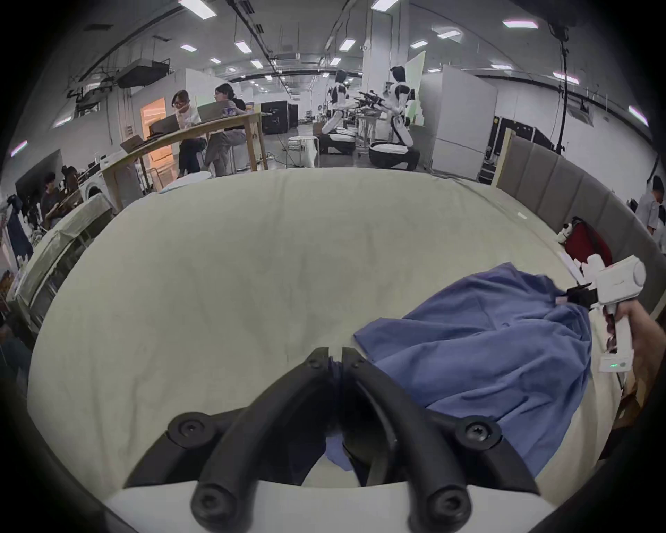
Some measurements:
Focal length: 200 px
From the camera, how far is the spot at (228,319)?
approximately 0.223 m
The spot at (208,204) — depth?
approximately 0.479 m
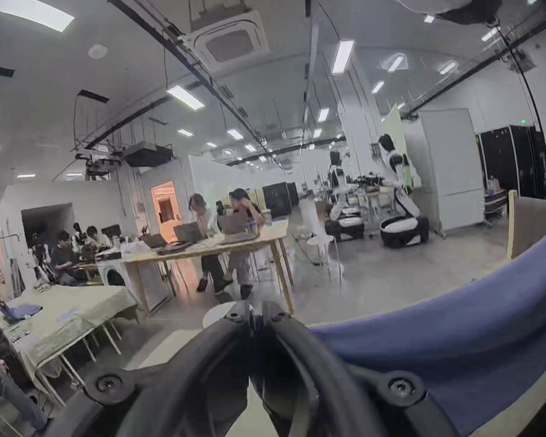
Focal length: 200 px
From the camera, how far is the spot at (166,148)?
approximately 6.113 m
The spot at (353,311) — depth?
approximately 1.526 m
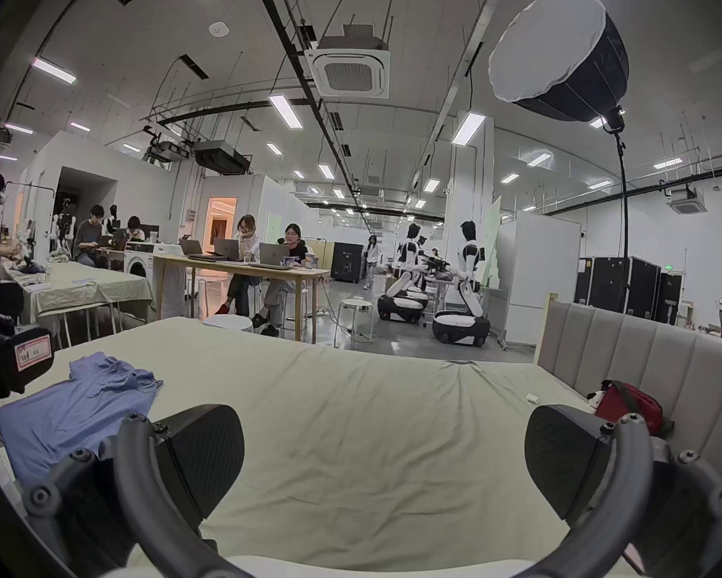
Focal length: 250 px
From the camera, how far is the spot at (392,86)?
approximately 4.628 m
The spot at (329,82) — depth?
approximately 2.679 m
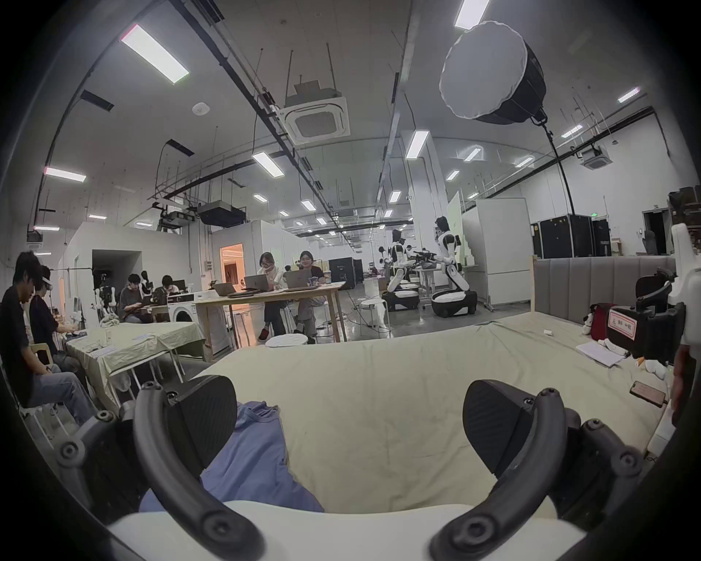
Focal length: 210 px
From the camera, how far is the spot at (347,252)?
approximately 8.807 m
The spot at (191,191) — depth?
approximately 5.590 m
